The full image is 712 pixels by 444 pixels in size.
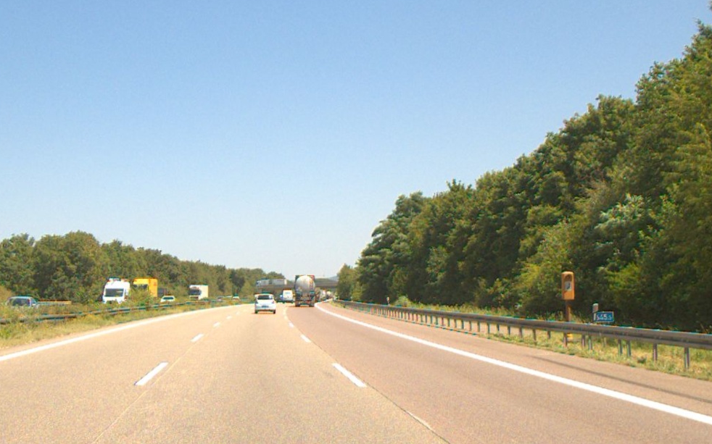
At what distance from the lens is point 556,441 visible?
41.1ft

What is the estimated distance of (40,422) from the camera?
1343 cm

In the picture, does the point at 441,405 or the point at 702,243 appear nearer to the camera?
the point at 441,405

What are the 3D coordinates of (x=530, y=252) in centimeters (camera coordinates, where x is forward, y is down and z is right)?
(7127, 178, 1040)

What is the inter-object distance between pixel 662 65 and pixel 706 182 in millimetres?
22611

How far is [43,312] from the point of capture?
46.6 meters

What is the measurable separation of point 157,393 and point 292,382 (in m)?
3.35

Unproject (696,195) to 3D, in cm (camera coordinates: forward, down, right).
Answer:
(3551, -71, 1003)

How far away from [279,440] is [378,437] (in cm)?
115

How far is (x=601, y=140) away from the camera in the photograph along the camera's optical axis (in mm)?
71250

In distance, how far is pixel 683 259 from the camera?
38829mm

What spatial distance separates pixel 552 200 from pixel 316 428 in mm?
62314

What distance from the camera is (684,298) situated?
38426mm

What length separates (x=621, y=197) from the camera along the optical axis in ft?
176

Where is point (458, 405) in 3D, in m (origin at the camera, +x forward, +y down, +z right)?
(16.22, 2.43, 1.41)

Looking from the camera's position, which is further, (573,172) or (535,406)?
(573,172)

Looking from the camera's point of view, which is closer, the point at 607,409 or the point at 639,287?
the point at 607,409

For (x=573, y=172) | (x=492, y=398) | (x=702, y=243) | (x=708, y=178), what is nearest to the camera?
(x=492, y=398)

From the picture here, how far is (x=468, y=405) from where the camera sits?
16264 mm

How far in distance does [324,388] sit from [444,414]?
14.2 ft

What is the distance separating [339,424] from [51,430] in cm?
340

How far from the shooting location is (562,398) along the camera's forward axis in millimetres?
17599

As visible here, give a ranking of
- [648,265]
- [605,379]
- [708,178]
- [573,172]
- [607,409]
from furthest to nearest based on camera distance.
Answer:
[573,172] > [648,265] > [708,178] > [605,379] > [607,409]
